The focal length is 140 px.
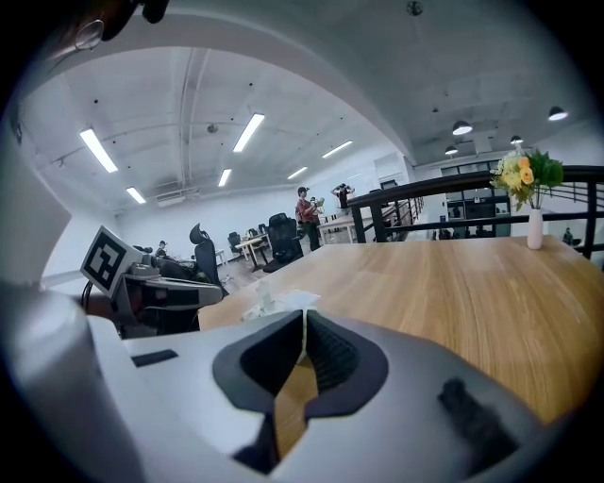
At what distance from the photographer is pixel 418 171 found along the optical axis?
4.298 m

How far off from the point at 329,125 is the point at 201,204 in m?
5.241

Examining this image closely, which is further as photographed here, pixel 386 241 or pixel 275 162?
pixel 275 162

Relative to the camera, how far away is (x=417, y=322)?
0.197 metres

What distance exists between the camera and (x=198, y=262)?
1.230 m

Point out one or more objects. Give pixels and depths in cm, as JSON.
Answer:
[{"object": "pack", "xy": [275, 305], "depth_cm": 26.9}]

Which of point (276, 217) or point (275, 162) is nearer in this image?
point (276, 217)

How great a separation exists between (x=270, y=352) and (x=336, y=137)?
223.31 inches

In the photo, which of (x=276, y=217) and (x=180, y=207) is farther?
(x=180, y=207)

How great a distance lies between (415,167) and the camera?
4318mm

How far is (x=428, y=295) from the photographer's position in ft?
0.794

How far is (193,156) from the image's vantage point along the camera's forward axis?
3.113 m

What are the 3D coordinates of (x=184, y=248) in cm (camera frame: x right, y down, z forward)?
(-427.4, 25.2, 420.5)

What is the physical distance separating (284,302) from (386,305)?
0.722 ft

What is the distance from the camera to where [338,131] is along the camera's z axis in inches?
158.33

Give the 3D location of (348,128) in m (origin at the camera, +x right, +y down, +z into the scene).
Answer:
(1.441, -3.688, 3.840)

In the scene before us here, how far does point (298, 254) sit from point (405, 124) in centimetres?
449.8

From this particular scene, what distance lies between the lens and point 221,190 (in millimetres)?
4884
